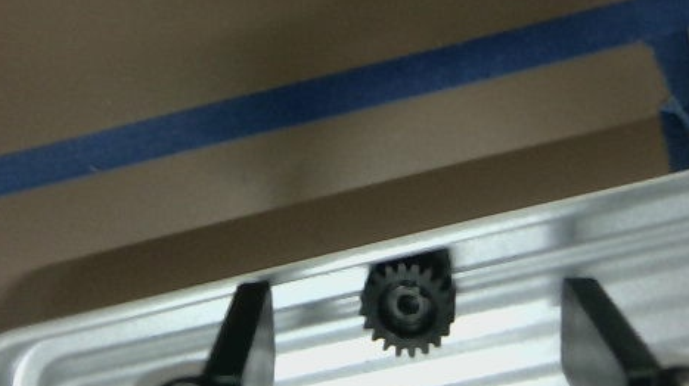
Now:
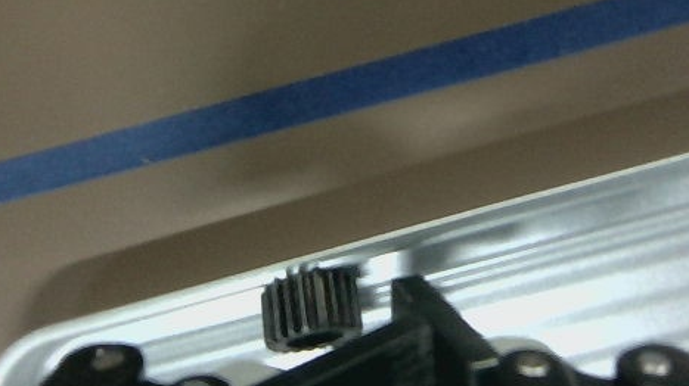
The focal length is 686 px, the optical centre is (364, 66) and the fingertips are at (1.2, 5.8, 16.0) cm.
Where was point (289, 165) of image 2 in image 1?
[233, 179]
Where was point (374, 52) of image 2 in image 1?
[314, 70]
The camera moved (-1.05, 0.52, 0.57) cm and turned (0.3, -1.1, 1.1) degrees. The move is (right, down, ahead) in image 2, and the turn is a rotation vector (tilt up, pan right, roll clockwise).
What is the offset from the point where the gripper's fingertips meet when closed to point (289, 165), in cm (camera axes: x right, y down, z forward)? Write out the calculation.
Same point in image 1: (233, 179)
Lens distortion: small
Corrected for the turn = (233, 179) rotated by (-0.3, 1.1, -1.1) degrees = (249, 185)
Shift in x = 249 - 289 = -40 px
Pixels from centre = 249 - 364 = -115 px
Depth = (focal length * move right - pixels from centre * move ahead) / shift = (686 * (-1.05) - (-115) * 0.57) / (-40) = (-720.3 - (-65.55)) / (-40) = -654.75 / (-40) = 16.4 cm
Right of the camera = (x - centre x) * depth / focal length = (289 - 364) * 16.4 / 686 = -1.8 cm
Down from the camera = (y - centre y) * depth / focal length = (165 - 66) * 16.4 / 686 = 2.4 cm
From the fingertips = (right, down, depth) - fingertips = (-1.8, 2.4, 16.4) - (1.2, 5.8, 16.0) = (-3.0, -3.4, 0.4) cm
Would the fingertips close on that exact spot? no
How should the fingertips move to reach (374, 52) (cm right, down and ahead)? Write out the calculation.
Same point in image 1: (314, 70)
Lens distortion: small
Corrected for the turn = (314, 70) rotated by (-0.3, 1.1, -1.1) degrees = (327, 74)
Shift in x = 327 - 374 = -47 px
Pixels from centre = 327 - 364 = -37 px
Depth = (focal length * move right - pixels from centre * move ahead) / shift = (686 * (-1.05) - (-37) * 0.57) / (-47) = (-720.3 - (-21.09)) / (-47) = -699.21 / (-47) = 14.9 cm
Right of the camera = (x - centre x) * depth / focal length = (374 - 364) * 14.9 / 686 = 0.2 cm
Down from the camera = (y - centre y) * depth / focal length = (52 - 66) * 14.9 / 686 = -0.3 cm
From the fingertips = (right, down, depth) - fingertips = (0.2, -0.3, 14.9) - (1.2, 5.8, 16.0) = (-1.0, -6.1, -1.1) cm
Would the fingertips close on that exact spot? no
